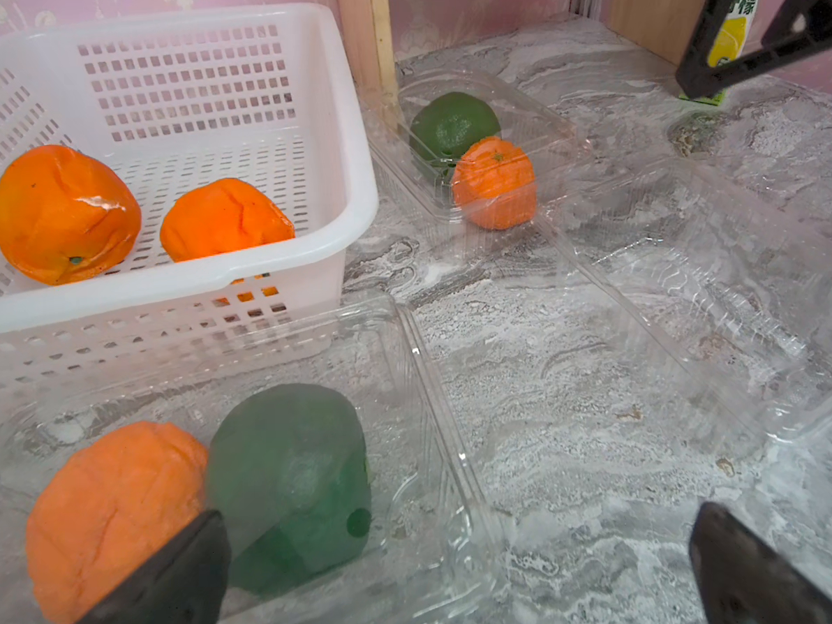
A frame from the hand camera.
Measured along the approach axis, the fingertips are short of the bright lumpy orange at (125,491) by 5 centimetres.
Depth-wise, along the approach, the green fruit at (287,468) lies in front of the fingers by 5 centimetres.
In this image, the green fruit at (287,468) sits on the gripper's left.
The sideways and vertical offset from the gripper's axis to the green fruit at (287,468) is 6 centimetres left and 5 centimetres down.
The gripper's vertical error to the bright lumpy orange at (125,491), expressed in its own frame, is 5 centimetres down.
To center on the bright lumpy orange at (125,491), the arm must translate left.
